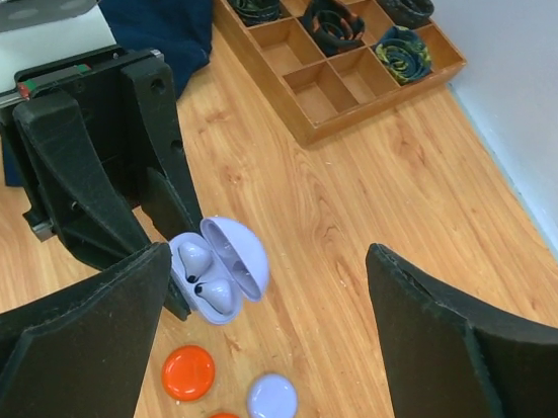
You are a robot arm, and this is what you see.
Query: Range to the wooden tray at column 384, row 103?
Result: Its depth is about 22.6 in.
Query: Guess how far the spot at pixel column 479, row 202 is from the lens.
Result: Depth: 23.3 in.
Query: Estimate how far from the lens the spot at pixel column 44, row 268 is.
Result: Roughly 15.1 in from the viewpoint.
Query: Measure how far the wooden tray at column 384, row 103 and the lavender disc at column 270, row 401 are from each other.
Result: It's about 16.7 in.
